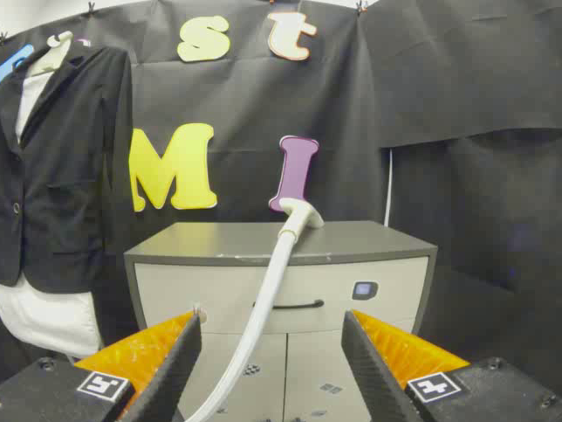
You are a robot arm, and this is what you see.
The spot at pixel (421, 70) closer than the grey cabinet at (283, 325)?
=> no
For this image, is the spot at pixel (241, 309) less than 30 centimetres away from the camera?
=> no
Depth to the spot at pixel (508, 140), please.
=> Looks like 50.3 centimetres.
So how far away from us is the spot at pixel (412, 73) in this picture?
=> Roughly 71.0 centimetres from the viewpoint.
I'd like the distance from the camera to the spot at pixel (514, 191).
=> Around 51.2 centimetres.
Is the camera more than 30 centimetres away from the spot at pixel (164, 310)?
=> yes
